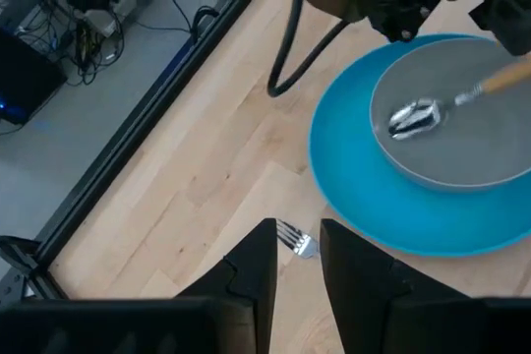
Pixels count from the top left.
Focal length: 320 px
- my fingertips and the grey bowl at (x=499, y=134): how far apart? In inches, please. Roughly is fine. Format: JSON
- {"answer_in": 12}
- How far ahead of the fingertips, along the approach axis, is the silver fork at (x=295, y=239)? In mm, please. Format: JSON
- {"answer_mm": 216}
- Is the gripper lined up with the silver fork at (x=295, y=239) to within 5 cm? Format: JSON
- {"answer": false}
